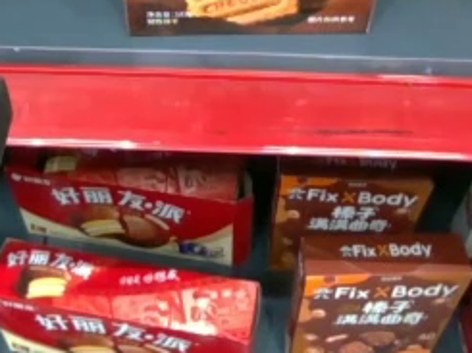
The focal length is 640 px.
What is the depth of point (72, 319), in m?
0.547
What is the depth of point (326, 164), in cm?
57.0
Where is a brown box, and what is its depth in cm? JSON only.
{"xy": [378, 284], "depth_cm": 50.9}
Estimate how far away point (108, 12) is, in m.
0.323
